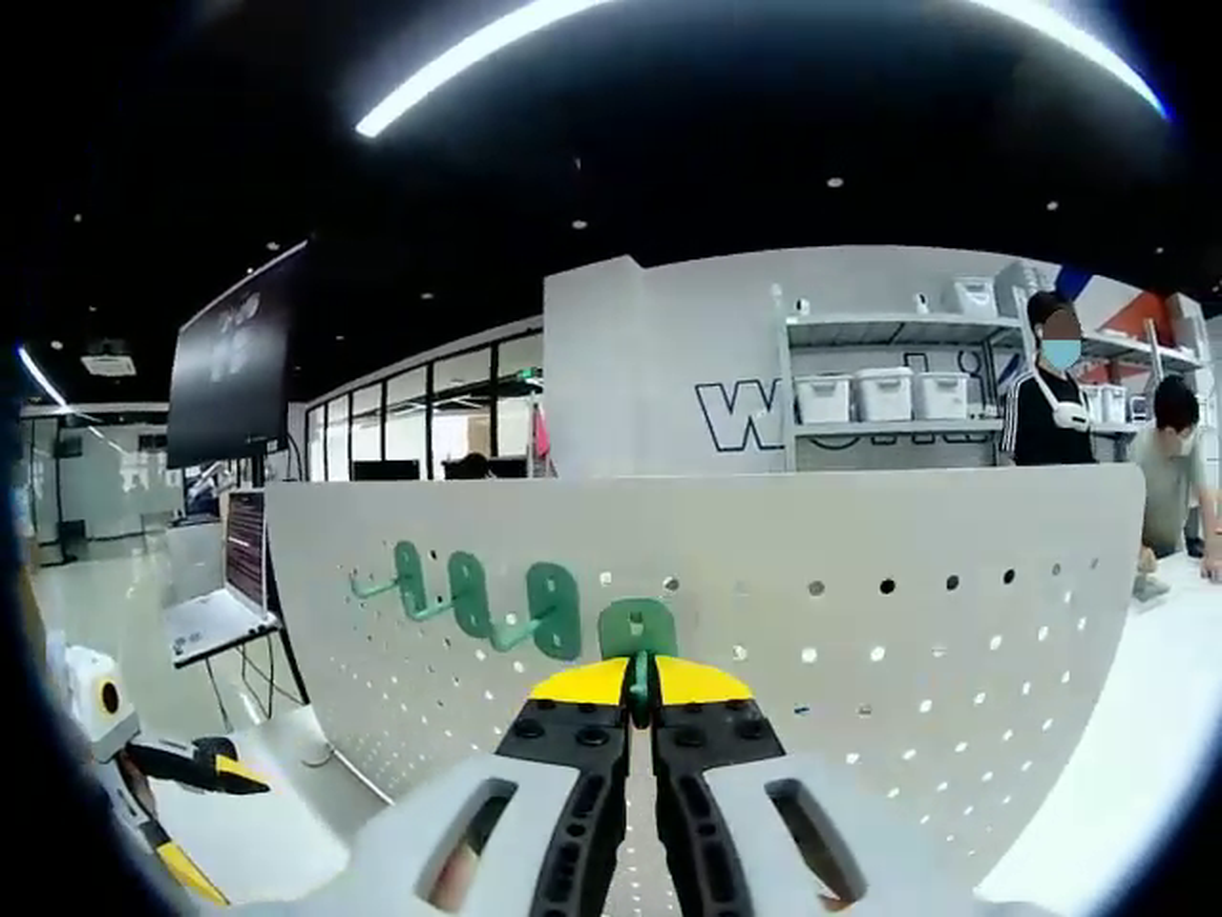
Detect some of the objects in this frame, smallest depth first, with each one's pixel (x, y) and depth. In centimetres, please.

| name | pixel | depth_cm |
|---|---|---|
| white storage bin | [936, 396] | 158.9 |
| white storage bin | [883, 394] | 169.2 |
| white storage bin | [825, 398] | 183.3 |
| metal storage shelf | [867, 329] | 186.0 |

